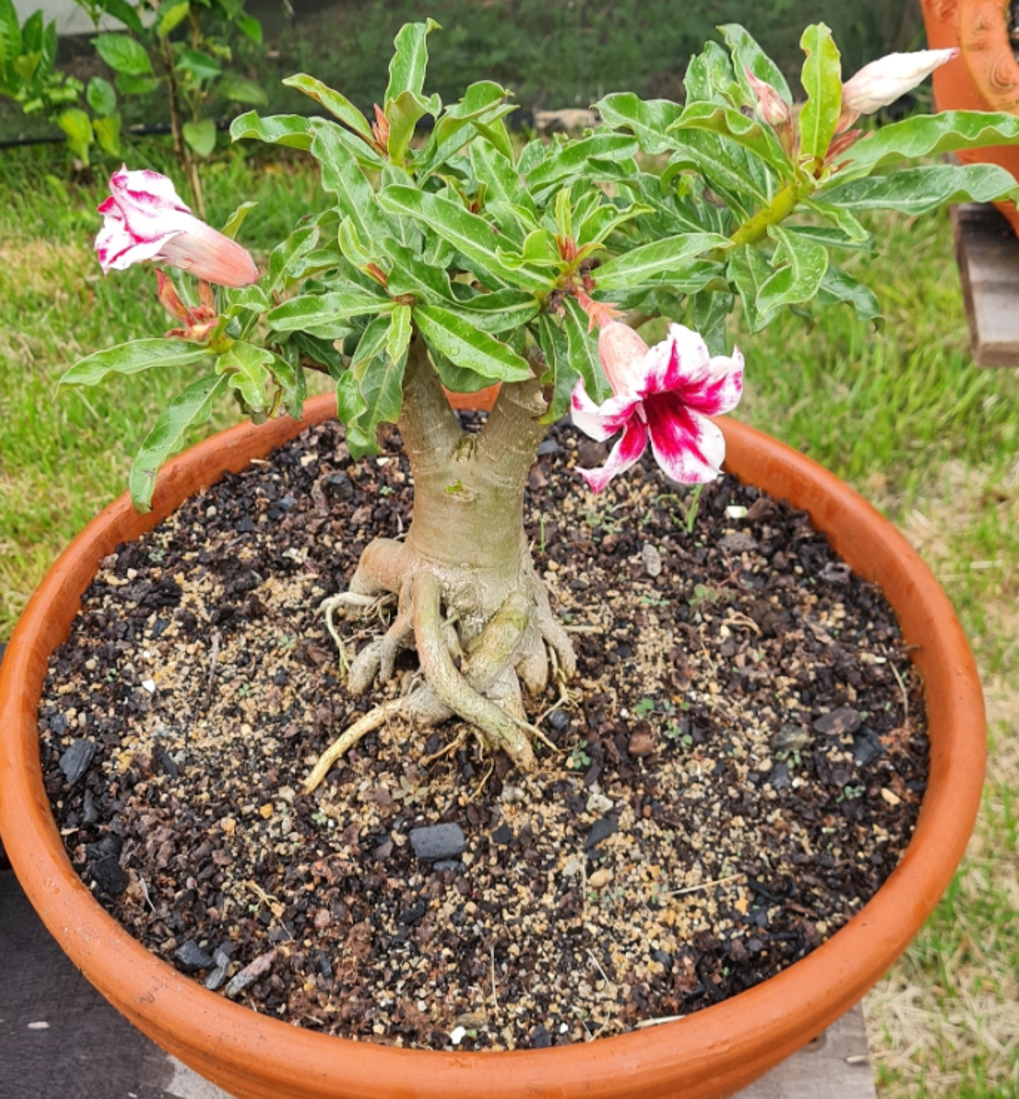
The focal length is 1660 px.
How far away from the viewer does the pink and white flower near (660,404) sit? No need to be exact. 55 cm.
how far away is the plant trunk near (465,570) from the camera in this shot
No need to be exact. 72 cm.
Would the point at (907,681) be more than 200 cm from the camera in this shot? No.
